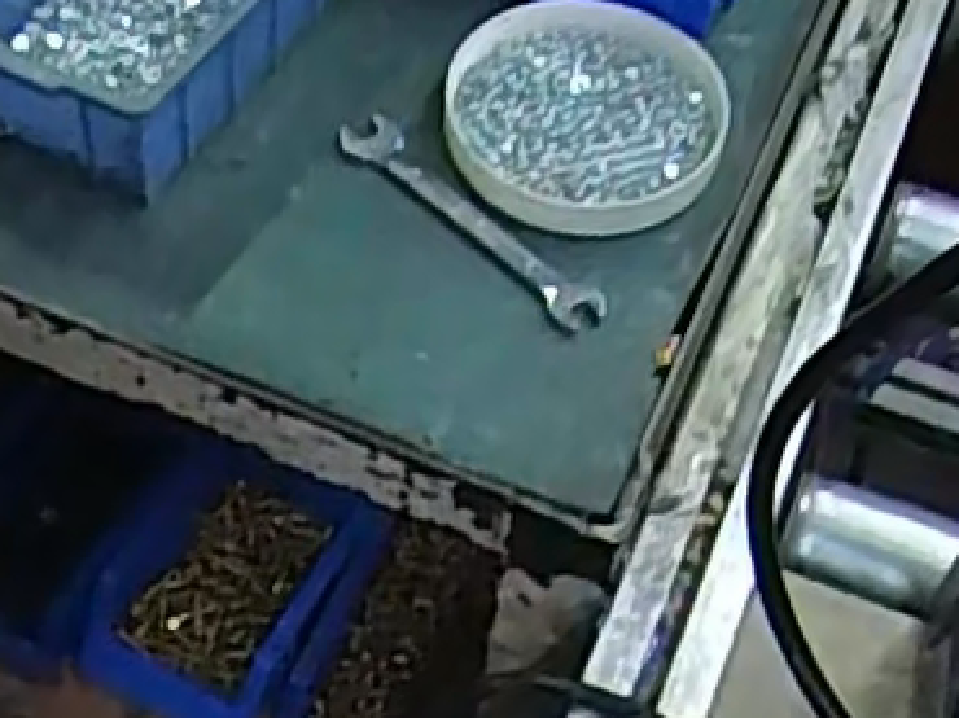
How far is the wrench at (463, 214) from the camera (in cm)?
58.7
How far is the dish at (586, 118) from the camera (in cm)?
60.6
